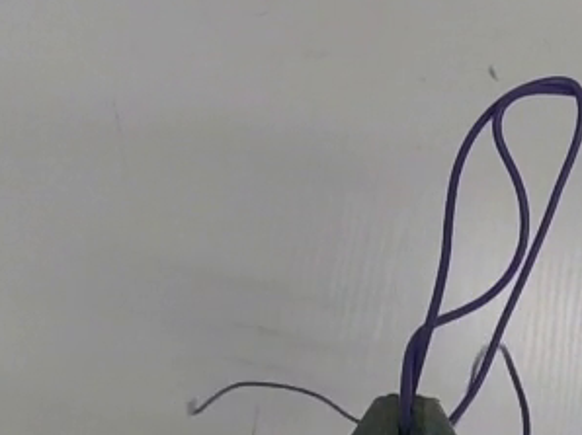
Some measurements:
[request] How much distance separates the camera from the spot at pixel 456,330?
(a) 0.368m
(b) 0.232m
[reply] a
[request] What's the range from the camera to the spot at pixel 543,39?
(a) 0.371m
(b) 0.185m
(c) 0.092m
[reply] a
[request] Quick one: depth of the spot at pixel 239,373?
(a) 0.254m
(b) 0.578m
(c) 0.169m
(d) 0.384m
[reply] d
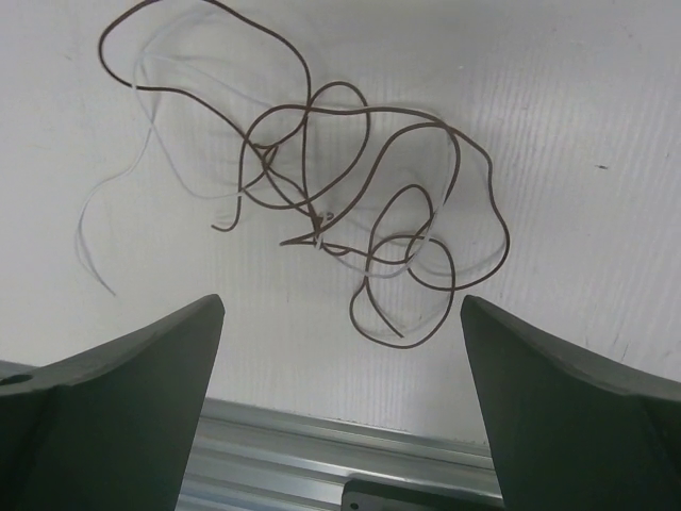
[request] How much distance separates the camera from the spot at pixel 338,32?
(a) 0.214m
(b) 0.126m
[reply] a
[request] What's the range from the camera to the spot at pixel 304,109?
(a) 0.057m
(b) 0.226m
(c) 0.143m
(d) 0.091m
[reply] b
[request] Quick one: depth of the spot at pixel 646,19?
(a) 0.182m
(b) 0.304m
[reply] a
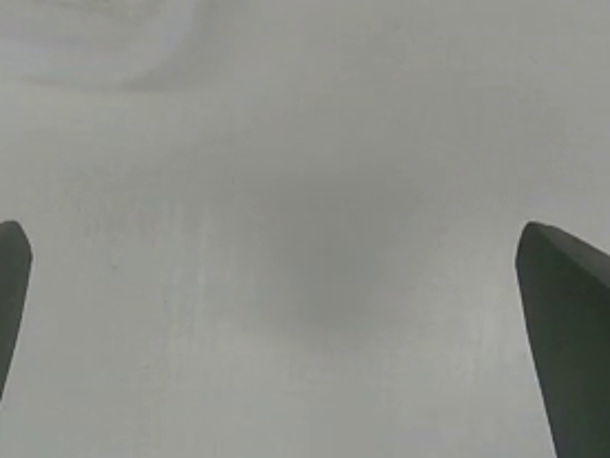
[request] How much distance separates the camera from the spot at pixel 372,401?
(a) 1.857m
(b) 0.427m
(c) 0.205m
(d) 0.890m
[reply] b
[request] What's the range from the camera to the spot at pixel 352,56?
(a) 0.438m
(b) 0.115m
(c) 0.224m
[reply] a
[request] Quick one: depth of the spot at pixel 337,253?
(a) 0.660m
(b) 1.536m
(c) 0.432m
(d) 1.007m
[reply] c
